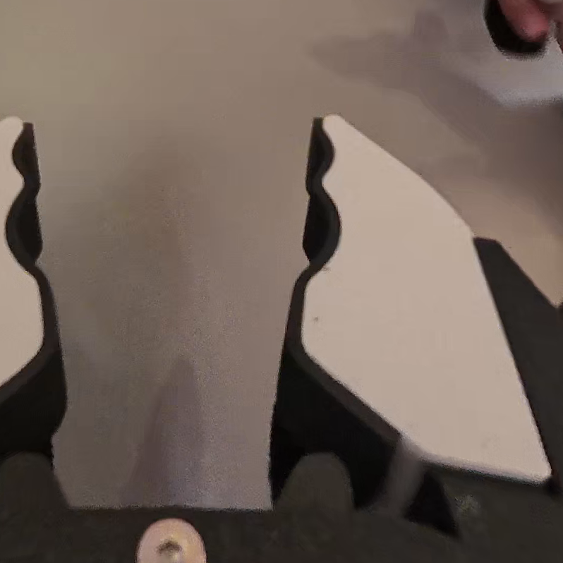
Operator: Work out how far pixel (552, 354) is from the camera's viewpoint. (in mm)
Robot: 82 millimeters.
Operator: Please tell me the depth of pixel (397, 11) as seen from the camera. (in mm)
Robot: 312 millimeters.
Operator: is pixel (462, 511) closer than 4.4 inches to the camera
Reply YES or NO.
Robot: YES.
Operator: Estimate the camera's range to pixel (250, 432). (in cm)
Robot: 23.6 centimeters.
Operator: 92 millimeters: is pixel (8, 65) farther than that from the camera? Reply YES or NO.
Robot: YES.
